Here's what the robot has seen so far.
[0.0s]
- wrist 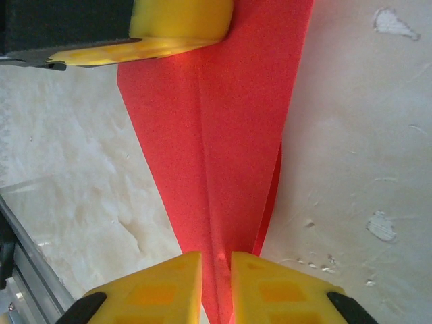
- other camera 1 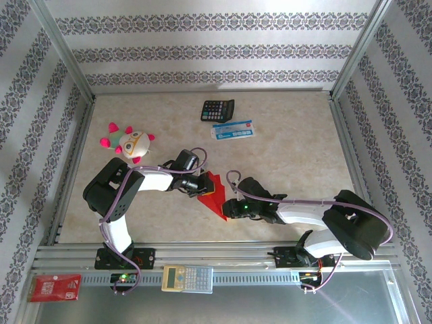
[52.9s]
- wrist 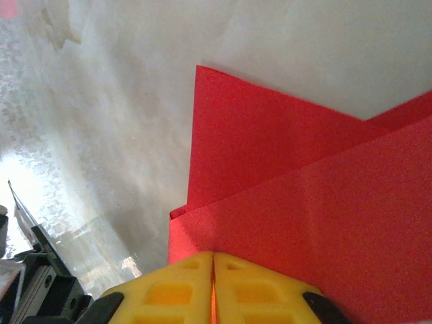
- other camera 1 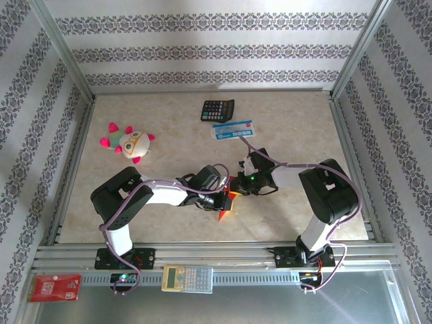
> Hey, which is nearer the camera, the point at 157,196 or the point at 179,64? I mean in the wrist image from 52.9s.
the point at 179,64
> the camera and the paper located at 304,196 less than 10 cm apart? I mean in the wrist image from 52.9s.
yes
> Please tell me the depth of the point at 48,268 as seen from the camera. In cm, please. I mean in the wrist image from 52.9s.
14 cm
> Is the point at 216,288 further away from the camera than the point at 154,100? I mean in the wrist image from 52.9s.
no
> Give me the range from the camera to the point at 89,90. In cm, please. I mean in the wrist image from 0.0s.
17 cm
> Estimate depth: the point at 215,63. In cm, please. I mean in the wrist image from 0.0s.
10 cm
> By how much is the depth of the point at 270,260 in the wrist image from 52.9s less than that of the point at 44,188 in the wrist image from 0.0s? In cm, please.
15 cm
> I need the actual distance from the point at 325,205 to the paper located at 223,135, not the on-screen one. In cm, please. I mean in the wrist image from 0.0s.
4 cm
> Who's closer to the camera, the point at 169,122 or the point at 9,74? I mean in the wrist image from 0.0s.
the point at 169,122
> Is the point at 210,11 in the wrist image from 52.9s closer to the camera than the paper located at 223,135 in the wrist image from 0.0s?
yes
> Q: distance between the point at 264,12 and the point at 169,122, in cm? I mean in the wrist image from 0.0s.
6 cm
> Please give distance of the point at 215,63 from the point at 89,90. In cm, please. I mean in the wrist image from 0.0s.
10 cm
